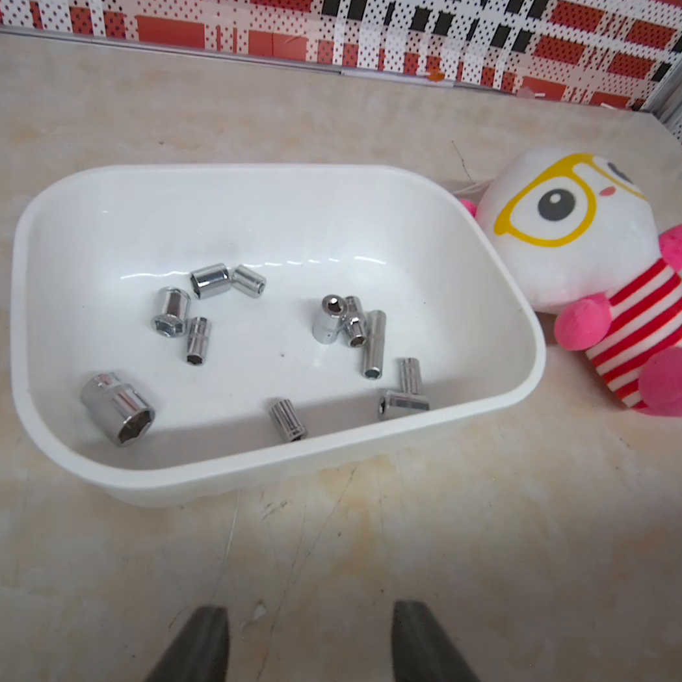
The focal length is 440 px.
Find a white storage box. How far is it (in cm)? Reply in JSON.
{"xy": [286, 214], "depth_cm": 27.8}
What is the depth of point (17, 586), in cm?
18.5
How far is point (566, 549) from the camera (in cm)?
24.7
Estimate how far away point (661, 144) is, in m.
0.563
